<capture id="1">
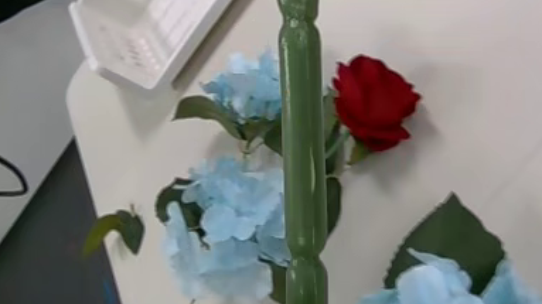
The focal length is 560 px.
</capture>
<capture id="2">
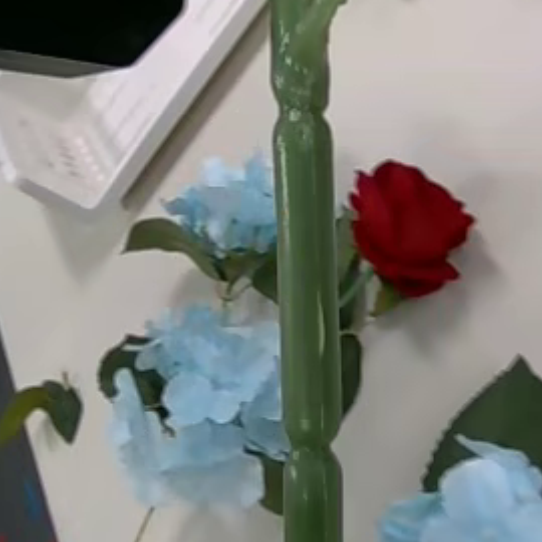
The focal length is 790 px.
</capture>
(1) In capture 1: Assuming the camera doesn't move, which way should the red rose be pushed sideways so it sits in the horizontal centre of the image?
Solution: left
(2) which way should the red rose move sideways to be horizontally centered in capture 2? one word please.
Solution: left
